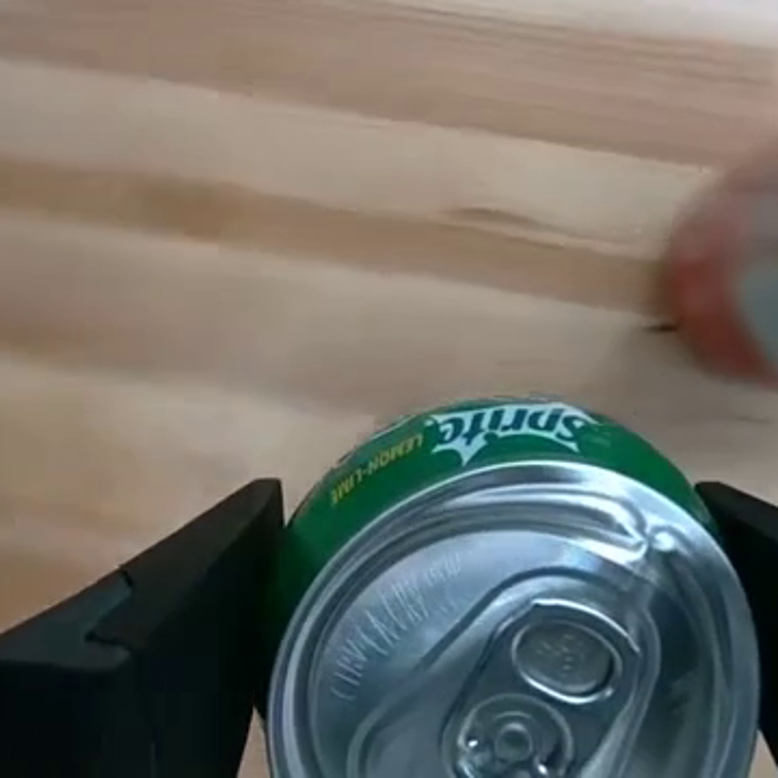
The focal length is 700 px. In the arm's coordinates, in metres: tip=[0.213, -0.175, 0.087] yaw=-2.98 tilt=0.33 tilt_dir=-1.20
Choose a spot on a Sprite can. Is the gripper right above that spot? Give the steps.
Sprite can: at (515, 619)
Going straight down, the gripper lands at: (507, 507)
Gap right in the picture ≈ 0.000 m
Gap up in the picture ≈ -0.005 m
Picture right, in the arm's axes = (cos(yaw), sin(yaw)) = (cos(-2.98), sin(-2.98)) = (-0.987, -0.161)
Picture up, in the arm's axes = (-sin(yaw), cos(yaw)) = (0.161, -0.987)
Move = gap right × picture right + gap up × picture up = 0.000 × (-0.987, -0.161) + (-0.005) × (0.161, -0.987) = (-0.001, 0.005) m
Goal = tip + move = (0.213, -0.175) + (-0.001, 0.005) = (0.212, -0.170) m
Distance to move = √((-0.001)² + 0.005²) = 0.005 m
Lined up (within 0.02 m)? 0.005 < 0.02, so yes
